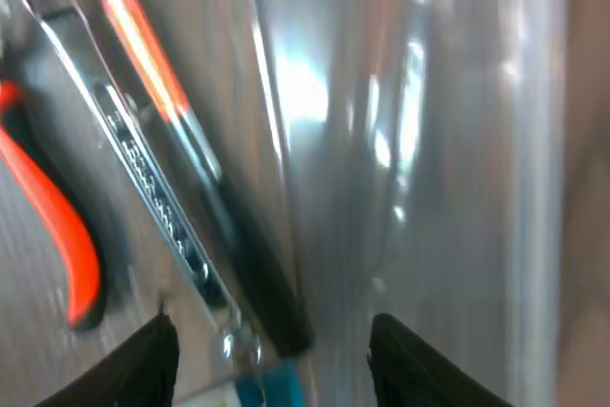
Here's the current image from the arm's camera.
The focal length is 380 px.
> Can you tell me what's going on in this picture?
A blurry close-up shows two dark gripper fingertips over a clear plastic container, with long tool-like items in orange, black and shiny metal on the left.
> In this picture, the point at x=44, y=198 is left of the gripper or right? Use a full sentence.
Horizontally, the point at x=44, y=198 is offset from the gripper to the left.
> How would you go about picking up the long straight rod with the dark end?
Grip across its narrow width, jaws aligned along its sides
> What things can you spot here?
Curved red-and-black handle, orange-and-black rod, shiny metallic strip, clear plastic, blue item, dark gripper tips
